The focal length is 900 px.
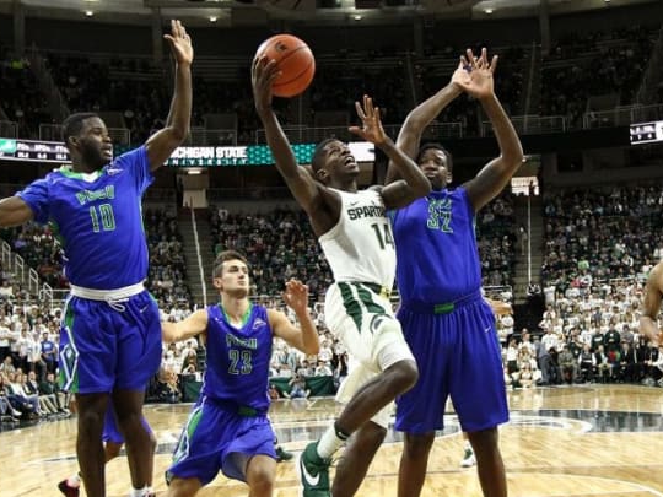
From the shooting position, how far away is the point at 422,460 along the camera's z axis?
507 centimetres

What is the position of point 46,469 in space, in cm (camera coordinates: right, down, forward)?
(-317, 245, 993)

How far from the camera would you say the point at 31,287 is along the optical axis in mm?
27188

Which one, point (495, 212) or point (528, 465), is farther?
point (495, 212)

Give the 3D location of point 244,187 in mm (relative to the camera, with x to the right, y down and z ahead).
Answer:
(-3569, -2531, 36976)

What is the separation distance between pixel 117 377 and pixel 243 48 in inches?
1404

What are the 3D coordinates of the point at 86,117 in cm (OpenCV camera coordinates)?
(-141, -76, 517)

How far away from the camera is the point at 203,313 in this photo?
552 cm

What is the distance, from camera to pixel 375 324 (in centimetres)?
475

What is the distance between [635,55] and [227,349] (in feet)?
112

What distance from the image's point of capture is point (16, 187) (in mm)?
33046

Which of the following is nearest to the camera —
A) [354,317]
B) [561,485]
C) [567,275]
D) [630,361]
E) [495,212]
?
[354,317]

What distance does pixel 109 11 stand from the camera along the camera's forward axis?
37.3m

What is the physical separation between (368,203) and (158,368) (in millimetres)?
1664

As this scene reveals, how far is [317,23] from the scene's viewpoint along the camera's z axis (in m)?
39.1

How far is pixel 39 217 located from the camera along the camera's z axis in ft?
15.9

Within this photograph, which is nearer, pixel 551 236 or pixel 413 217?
pixel 413 217

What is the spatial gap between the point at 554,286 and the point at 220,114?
1599 centimetres

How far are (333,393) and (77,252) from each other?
17744mm

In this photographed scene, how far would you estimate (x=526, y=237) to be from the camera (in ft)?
107

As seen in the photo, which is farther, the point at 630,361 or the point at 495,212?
the point at 495,212

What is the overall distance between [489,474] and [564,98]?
32178mm

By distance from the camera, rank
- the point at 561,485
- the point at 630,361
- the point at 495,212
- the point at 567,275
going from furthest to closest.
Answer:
the point at 495,212 > the point at 567,275 > the point at 630,361 > the point at 561,485
